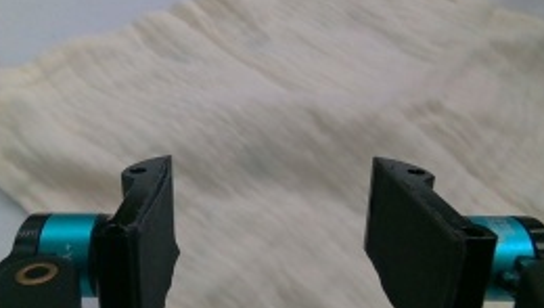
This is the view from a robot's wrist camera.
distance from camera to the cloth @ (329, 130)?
The camera is 0.219 m from the cloth @ (329, 130).
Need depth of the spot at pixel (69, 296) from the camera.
Estimated at 0.060 m.
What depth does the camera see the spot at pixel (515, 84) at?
Maybe 0.263 m.
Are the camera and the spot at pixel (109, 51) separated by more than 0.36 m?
no
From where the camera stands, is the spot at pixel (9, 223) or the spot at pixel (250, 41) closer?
The spot at pixel (9, 223) is nearer.
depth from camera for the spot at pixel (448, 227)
About 0.076 m from the camera.
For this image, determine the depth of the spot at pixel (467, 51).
Close to 0.278 m.
